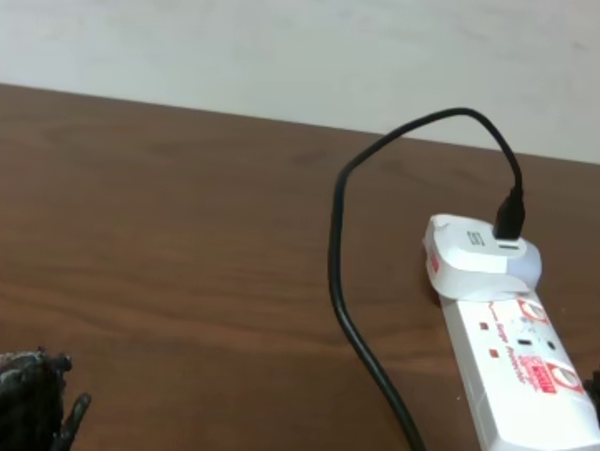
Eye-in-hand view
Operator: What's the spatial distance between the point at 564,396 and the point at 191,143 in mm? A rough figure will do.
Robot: approximately 395 mm
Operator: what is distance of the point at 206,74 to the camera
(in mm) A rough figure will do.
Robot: approximately 592 mm
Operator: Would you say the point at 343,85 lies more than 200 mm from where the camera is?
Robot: yes
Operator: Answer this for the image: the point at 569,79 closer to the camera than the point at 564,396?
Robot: no
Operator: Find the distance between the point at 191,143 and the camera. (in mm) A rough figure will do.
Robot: approximately 537 mm
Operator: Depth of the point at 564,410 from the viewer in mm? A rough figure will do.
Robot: approximately 271 mm
